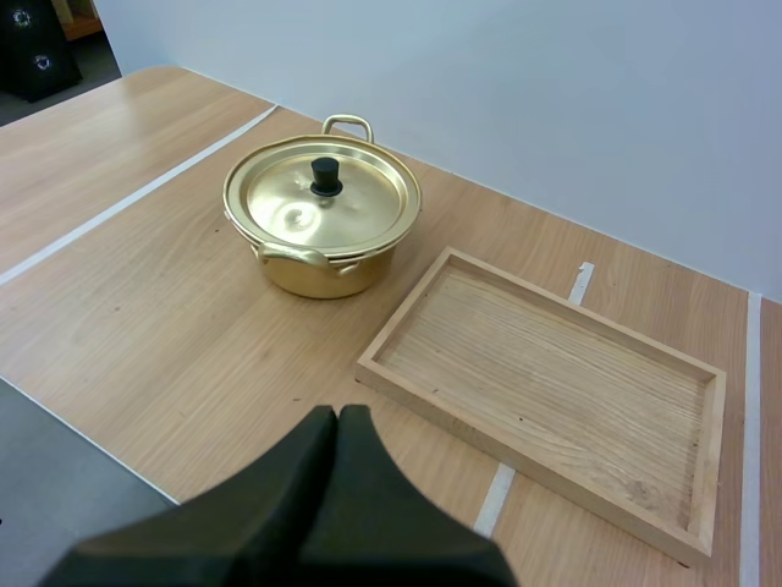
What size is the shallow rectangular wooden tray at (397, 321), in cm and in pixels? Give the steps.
Real size ~ 25.9 cm
Opposite edges: (404, 300), (716, 475)
Size in pixels = sqrt((716 - 404)**2 + (475 - 300)**2) = 358 px
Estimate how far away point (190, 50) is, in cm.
66.0
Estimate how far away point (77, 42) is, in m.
2.249
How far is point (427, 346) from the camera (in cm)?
39.3
